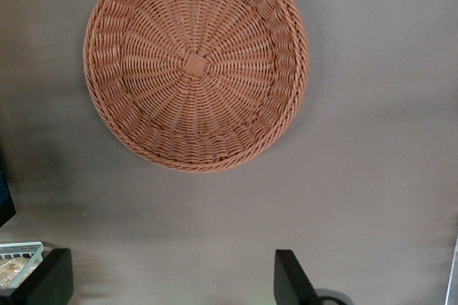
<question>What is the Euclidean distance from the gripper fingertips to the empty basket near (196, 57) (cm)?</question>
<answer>36.4</answer>
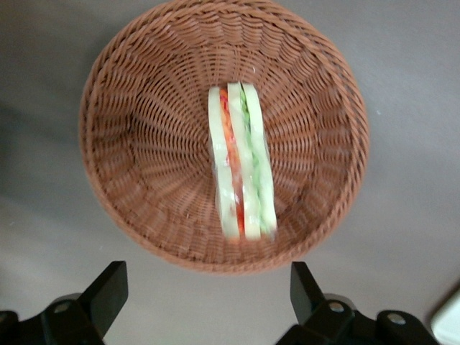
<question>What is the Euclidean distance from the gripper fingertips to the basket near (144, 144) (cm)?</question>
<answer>21.1</answer>
